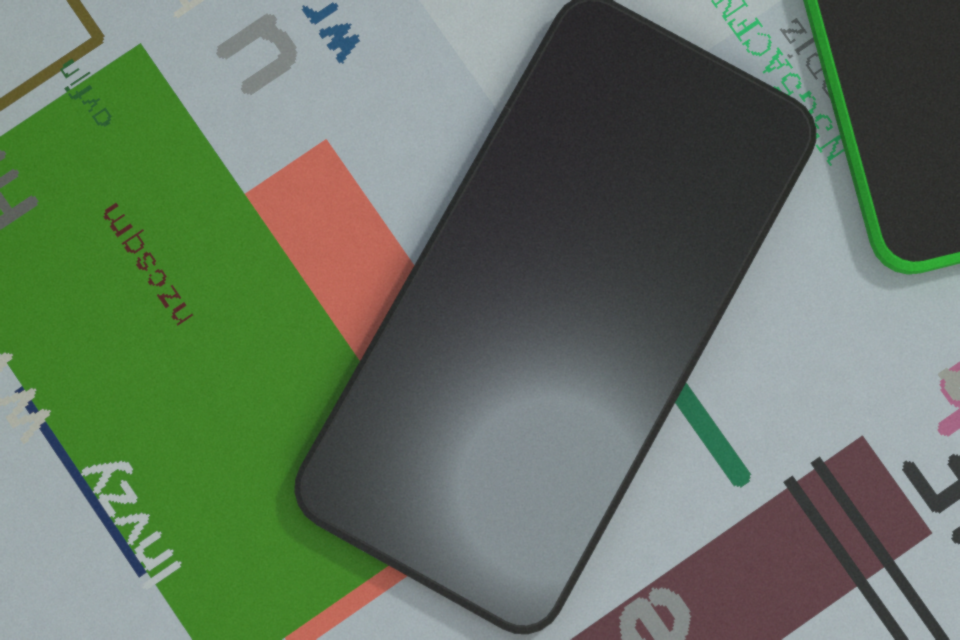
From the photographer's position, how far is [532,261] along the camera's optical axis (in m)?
0.587

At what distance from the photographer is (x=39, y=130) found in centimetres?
60.0

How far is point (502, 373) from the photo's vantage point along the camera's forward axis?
22.97 inches

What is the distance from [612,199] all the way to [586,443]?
5.8 centimetres

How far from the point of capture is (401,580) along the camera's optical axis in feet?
1.920

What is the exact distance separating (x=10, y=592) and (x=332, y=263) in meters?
0.108

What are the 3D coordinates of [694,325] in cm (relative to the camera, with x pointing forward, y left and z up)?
(58.5, -5.0, -0.1)

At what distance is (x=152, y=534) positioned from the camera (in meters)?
0.587

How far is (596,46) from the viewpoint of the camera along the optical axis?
594mm

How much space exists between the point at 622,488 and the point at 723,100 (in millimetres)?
96

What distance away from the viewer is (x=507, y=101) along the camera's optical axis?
594 millimetres

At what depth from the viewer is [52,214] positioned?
23.50 inches

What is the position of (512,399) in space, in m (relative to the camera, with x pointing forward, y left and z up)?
(0.583, -0.008, -0.019)

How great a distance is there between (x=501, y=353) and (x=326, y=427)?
0.044 meters
